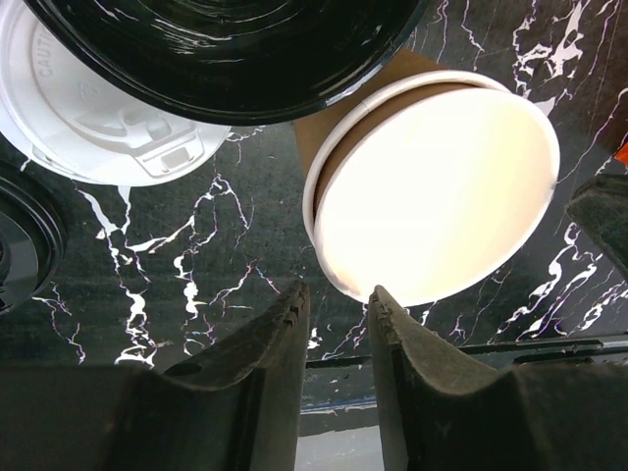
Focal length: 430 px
Starting from the middle of the photo, should the arm slide left or right to avoid the black lid at [0, 228]? Answer: right
In the camera's view, would moving the gripper a little to the right bring it sideways nearer to the black lid at [0, 228]? Answer: no
